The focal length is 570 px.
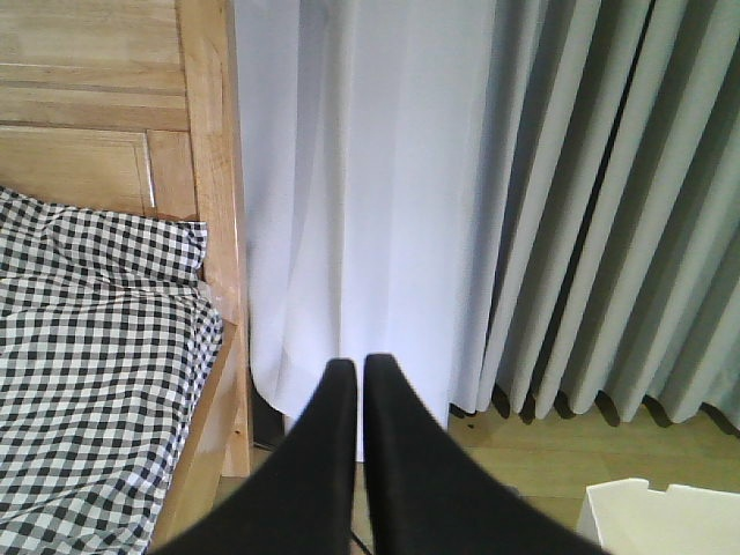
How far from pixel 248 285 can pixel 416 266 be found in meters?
0.314

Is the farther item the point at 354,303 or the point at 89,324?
the point at 354,303

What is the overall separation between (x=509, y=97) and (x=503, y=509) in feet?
3.385

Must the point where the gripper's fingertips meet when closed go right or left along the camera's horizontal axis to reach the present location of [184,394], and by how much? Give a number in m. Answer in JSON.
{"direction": "left", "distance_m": 0.219}

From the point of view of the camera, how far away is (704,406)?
1.499 metres

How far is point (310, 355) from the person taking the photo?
1.094m

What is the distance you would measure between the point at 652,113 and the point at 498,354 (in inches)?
23.05

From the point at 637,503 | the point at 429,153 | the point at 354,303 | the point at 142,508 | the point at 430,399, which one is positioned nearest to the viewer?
the point at 142,508

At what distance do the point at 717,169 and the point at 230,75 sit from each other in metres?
0.905

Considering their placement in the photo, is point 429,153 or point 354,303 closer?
point 429,153

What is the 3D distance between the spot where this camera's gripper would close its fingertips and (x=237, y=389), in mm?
1011

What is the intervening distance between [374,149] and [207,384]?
0.457 meters

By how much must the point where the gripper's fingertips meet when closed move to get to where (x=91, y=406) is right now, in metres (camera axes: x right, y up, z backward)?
(-0.305, -0.144, -0.546)

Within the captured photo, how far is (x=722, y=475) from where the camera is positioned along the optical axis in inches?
51.45

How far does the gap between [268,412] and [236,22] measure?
0.775 meters

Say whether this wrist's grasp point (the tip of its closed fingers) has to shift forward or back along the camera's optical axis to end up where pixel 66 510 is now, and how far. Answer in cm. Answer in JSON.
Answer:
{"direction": "forward", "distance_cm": 41.4}

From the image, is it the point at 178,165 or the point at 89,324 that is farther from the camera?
the point at 178,165

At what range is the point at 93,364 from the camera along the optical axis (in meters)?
0.714

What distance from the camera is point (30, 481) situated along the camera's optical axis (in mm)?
564

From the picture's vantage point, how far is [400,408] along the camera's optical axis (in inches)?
3.70

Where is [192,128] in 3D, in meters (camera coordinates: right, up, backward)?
(-0.244, 0.188, -0.855)

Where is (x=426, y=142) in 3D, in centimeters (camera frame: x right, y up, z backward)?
(11.7, 19.0, -96.6)

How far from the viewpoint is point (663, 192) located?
1118 mm

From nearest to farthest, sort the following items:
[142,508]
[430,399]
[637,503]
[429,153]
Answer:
[142,508] < [637,503] < [429,153] < [430,399]

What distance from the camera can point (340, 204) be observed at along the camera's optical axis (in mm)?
965

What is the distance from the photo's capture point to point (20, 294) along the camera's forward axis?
0.766 metres

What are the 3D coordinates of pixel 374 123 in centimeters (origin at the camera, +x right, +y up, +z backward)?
(2.8, 21.5, -93.4)
